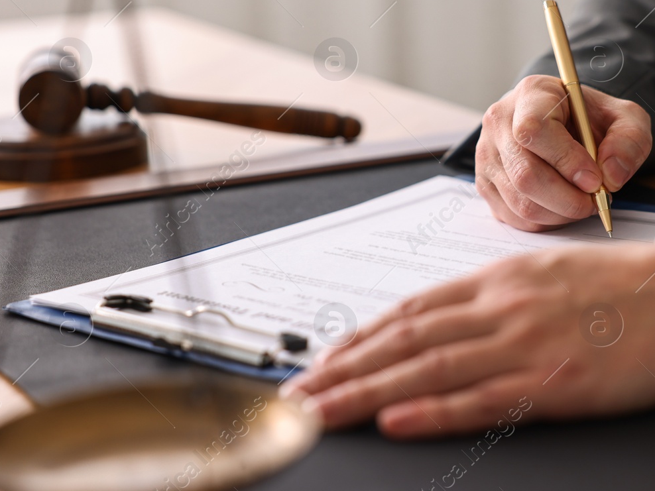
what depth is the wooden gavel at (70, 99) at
Approx. 39.1 inches
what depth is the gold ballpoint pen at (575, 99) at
Approx. 33.7 inches
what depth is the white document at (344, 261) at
Approx. 30.7 inches
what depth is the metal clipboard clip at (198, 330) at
Approx. 27.2 inches
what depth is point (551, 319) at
Approx. 25.6 inches
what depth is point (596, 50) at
Approx. 38.8 inches
